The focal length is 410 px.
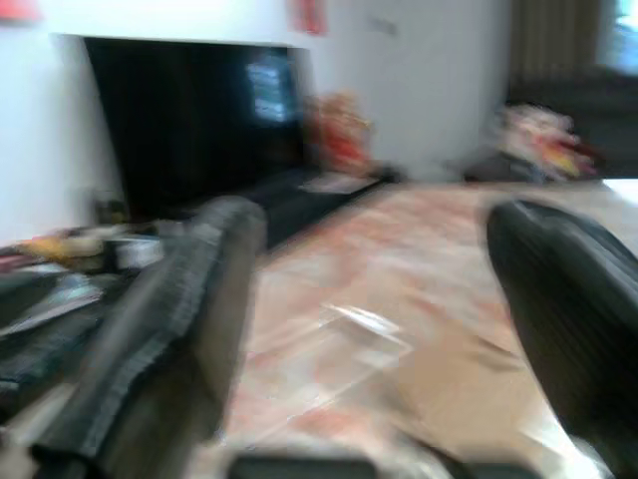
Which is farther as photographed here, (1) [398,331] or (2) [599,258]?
(1) [398,331]

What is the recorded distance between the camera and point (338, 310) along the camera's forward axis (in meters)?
0.464

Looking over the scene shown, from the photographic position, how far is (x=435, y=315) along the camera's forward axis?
1.393 ft

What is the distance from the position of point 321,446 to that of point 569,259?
10.53 inches

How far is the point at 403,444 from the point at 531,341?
23.6cm

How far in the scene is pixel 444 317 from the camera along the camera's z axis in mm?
418

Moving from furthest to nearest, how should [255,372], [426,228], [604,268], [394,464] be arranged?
[426,228], [255,372], [394,464], [604,268]

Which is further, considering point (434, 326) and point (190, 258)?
point (434, 326)

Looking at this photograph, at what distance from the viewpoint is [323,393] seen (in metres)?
0.338

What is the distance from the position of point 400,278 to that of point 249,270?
451 mm

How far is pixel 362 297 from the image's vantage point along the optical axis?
0.485 meters

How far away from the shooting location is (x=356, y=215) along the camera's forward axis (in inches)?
32.75

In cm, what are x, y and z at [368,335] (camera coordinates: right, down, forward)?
(5.2, 10.4, 40.8)

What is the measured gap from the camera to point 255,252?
94mm

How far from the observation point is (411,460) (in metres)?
0.267

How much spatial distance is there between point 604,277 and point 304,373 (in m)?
0.332

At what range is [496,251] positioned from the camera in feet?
0.300

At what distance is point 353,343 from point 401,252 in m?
0.234

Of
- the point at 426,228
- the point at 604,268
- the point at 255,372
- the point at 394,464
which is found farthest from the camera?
the point at 426,228

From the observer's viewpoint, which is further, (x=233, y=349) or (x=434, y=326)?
(x=434, y=326)

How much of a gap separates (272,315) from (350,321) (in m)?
0.096

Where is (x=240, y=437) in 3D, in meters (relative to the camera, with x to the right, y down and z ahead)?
(-0.057, 0.155, 0.305)

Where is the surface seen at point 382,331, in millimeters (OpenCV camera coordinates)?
(67, 100, 410)
